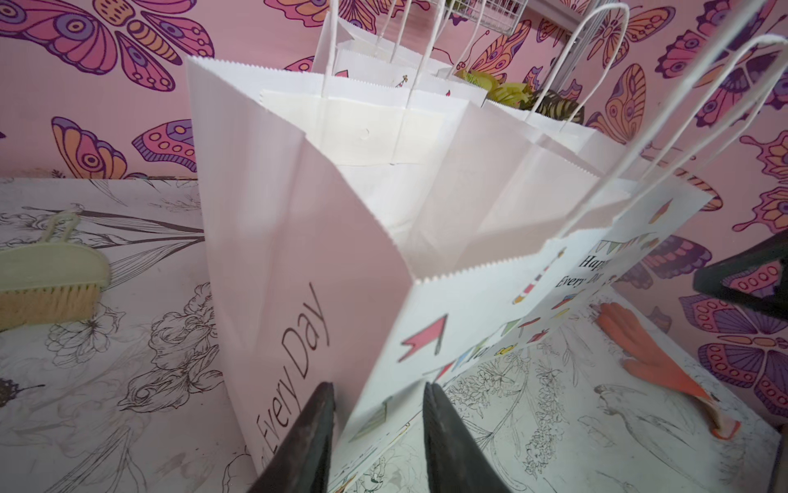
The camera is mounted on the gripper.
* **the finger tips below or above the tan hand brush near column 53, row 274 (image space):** below
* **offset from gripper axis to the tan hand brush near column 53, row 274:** left 34.8 centimeters; down 7.4 centimeters
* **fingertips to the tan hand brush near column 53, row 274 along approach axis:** 18.4 centimeters
